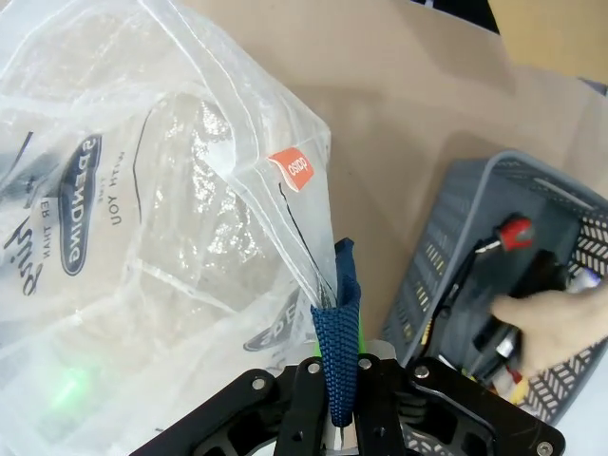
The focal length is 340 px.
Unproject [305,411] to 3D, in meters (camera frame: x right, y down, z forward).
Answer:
(0.000, 0.044, 0.079)

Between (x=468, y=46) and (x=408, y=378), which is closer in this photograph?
(x=408, y=378)

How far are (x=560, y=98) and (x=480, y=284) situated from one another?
9.92 inches

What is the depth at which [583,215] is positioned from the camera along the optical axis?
31.4 centimetres

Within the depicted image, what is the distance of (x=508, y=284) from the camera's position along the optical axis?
14.53 inches

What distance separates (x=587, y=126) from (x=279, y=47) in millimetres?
389

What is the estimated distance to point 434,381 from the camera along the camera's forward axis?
0.285ft

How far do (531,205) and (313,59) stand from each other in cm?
30.1

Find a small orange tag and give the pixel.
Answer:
(290,167)

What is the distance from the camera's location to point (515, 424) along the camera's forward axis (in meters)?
0.064

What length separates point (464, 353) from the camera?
39.6cm

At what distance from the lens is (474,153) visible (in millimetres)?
342

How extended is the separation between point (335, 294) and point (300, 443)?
0.163 ft

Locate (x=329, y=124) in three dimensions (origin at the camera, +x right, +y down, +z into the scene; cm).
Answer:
(2.6, -11.7, 35.3)

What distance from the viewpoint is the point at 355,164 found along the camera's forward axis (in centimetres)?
36.0

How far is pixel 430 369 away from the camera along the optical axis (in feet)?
0.303
